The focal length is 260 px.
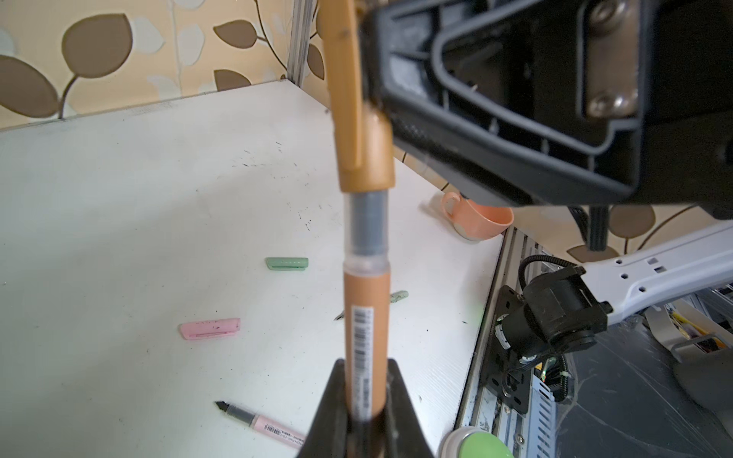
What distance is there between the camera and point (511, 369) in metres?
0.38

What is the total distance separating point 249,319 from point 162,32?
0.52m

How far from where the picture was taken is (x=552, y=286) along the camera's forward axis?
1.104 ft

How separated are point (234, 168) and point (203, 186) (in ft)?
0.21

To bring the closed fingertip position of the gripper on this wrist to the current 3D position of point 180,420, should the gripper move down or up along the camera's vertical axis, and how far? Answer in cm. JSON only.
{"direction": "down", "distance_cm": 11.8}

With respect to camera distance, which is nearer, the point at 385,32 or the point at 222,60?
the point at 385,32

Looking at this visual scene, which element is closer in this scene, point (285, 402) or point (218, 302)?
point (285, 402)

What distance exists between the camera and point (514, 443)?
325 millimetres

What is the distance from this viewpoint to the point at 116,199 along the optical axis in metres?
0.35

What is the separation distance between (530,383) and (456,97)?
46.5 centimetres

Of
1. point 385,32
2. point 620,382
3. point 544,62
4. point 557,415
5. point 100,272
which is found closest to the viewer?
point 385,32

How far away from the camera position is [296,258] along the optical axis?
376mm

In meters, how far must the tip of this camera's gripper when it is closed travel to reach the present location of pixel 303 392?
0.24

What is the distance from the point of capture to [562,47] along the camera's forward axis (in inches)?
2.78

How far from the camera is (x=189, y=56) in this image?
52.4 centimetres

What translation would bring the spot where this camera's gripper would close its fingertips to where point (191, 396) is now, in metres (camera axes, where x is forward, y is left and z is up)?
(0.159, 0.173, -0.105)

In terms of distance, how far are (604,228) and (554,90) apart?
0.272ft

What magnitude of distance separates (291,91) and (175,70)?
0.847 ft

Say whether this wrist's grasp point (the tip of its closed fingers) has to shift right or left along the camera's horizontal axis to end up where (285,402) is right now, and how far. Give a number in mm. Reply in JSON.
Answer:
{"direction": "left", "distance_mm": 87}

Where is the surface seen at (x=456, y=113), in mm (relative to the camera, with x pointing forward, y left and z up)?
(56, -20, 24)

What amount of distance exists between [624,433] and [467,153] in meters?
0.57

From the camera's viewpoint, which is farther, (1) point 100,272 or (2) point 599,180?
(1) point 100,272

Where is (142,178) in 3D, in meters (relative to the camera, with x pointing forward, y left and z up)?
(0.383, 0.336, 0.069)

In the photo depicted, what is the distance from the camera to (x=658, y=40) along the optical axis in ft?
0.21

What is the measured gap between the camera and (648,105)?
0.213 ft

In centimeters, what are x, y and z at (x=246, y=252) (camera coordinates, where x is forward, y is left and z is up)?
(36.6, 17.2, -3.2)

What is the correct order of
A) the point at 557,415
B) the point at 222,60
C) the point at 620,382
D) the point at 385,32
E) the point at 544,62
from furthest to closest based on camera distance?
1. the point at 222,60
2. the point at 620,382
3. the point at 557,415
4. the point at 544,62
5. the point at 385,32
